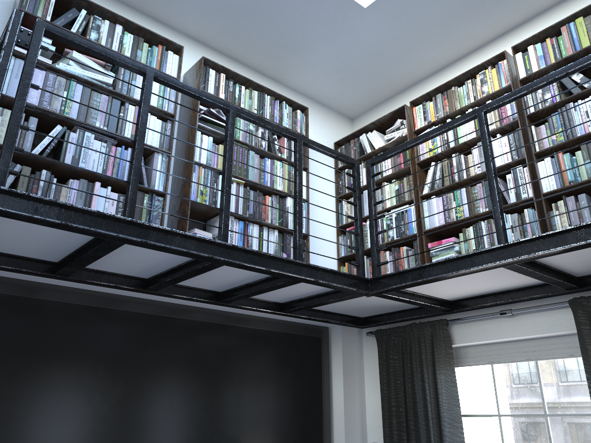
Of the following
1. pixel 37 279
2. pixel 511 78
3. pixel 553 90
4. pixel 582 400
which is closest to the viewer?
pixel 37 279

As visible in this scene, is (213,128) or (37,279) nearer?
(37,279)

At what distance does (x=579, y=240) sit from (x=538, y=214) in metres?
0.89

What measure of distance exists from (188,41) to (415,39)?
5.97 feet

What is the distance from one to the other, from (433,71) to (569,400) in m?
2.76

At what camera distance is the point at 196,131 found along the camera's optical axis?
137 inches

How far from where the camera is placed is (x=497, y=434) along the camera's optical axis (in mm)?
3432

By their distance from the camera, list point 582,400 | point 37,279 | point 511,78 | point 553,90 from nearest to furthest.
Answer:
point 37,279 → point 582,400 → point 553,90 → point 511,78

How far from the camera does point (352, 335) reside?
14.1 ft

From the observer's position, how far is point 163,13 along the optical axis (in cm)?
387

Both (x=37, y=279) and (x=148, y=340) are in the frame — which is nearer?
(x=37, y=279)

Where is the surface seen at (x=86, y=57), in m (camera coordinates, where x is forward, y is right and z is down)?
(3.11, -1.27, -0.87)

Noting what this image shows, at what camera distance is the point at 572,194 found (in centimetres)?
317

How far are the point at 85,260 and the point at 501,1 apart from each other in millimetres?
3325

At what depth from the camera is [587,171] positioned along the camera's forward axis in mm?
3028

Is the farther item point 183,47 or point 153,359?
point 183,47

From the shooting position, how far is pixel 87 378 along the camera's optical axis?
2.95 meters

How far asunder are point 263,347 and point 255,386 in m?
0.28

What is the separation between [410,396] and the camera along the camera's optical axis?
12.2 feet

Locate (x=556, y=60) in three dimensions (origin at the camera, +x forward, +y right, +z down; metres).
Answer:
(3.36, 1.71, -0.92)

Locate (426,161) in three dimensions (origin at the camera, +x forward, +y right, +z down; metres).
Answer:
(4.00, 1.02, -0.31)

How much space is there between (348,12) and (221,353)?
266 cm

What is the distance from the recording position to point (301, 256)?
9.52 feet
